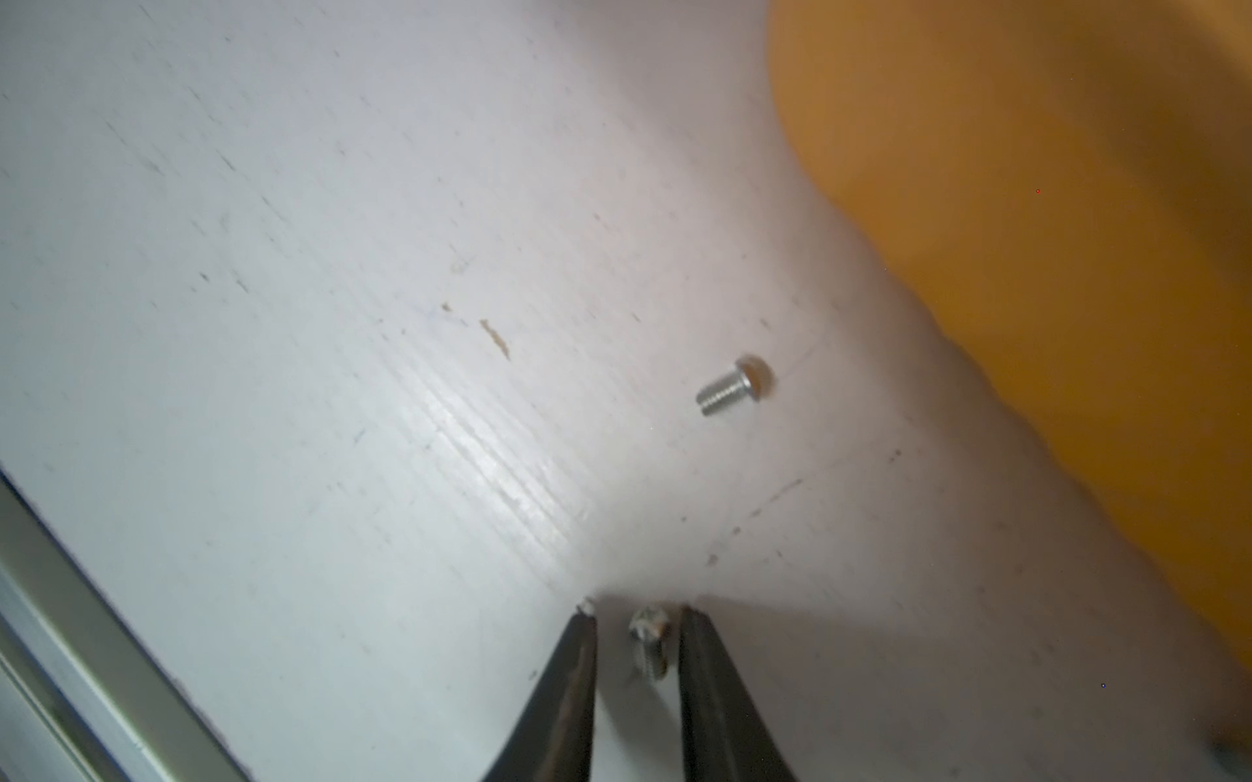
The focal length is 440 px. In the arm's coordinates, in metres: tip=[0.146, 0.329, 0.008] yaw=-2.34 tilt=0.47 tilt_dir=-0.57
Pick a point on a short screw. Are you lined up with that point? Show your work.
Short screw: at (646, 629)
Where the gripper would land: (630, 636)
Error right in the image ≈ 0.003 m
Error up in the image ≈ 0.001 m
Image right, in the arm's axes = (cos(yaw), sin(yaw)) = (cos(-2.34), sin(-2.34)) = (-0.696, -0.718)
Image up, in the arm's axes = (-sin(yaw), cos(yaw)) = (0.718, -0.696)
Move = error right · image right + error up · image up = 0.003 · (-0.696, -0.718) + 0.001 · (0.718, -0.696) = (-0.001, -0.003) m
Target = tip + move = (0.146, 0.329) + (-0.001, -0.003) = (0.145, 0.326) m
Distance to move = √((-0.001)² + (-0.003)²) = 0.003 m
Lined up (within 0.02 m)? 0.003 < 0.02, so yes
